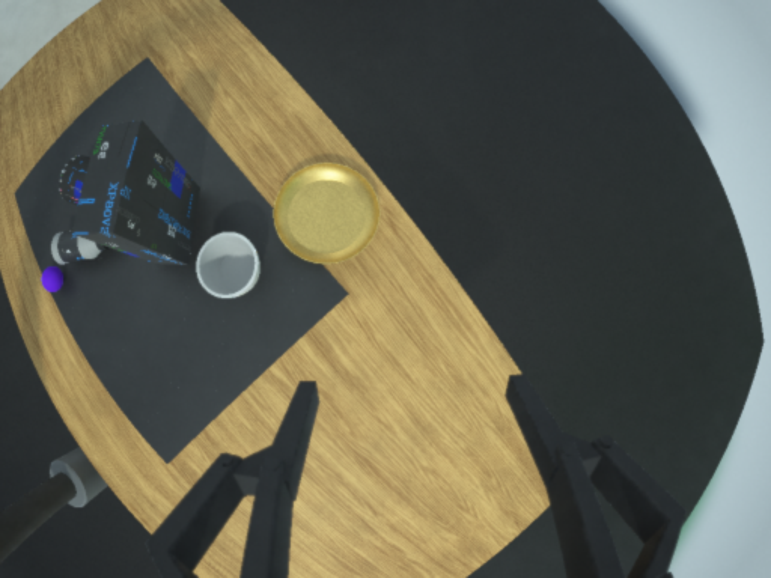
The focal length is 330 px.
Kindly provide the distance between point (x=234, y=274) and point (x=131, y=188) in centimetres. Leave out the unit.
18.7

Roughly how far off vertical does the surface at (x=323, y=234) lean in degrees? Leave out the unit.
90

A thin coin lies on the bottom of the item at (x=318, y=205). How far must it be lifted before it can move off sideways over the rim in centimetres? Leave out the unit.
1.9

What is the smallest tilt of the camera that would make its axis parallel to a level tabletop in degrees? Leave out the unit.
78

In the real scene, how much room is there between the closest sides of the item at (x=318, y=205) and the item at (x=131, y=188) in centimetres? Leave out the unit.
11.7

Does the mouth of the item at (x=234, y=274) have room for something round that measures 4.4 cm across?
yes

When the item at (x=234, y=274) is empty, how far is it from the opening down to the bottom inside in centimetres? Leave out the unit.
5.5

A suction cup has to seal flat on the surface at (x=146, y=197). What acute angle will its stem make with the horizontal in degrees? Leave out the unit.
0

